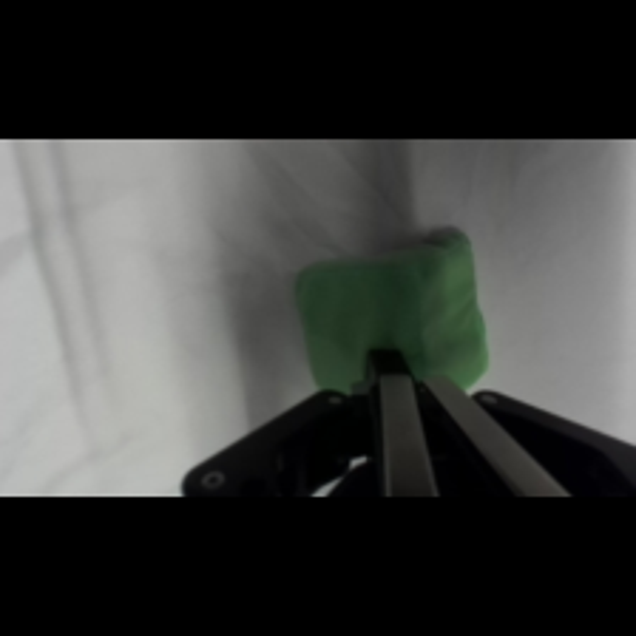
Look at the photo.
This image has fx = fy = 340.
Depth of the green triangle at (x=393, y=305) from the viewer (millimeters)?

153 millimeters

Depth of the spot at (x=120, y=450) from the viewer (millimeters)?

209 millimeters

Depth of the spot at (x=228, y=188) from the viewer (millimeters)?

186 millimeters

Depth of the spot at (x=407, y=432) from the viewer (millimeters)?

89 millimeters

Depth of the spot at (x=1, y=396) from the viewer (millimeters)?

199 millimeters

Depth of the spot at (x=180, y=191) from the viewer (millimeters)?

185 millimeters

